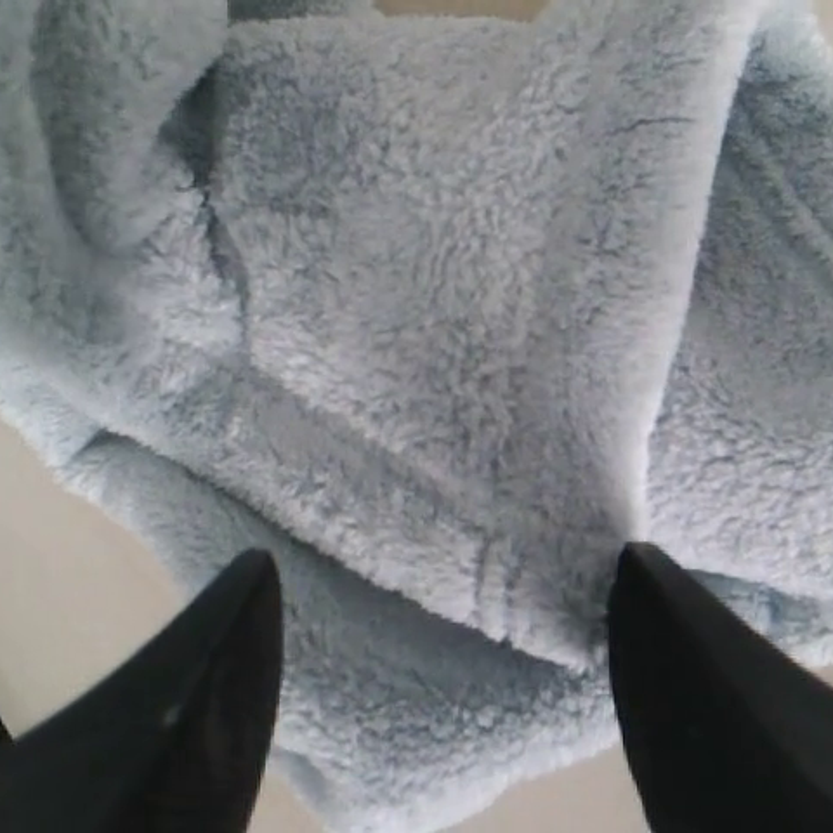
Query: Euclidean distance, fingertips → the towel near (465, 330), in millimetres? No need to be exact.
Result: 40 millimeters.
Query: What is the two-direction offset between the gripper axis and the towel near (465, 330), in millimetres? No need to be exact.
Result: Right by 4 millimeters / up by 34 millimeters.
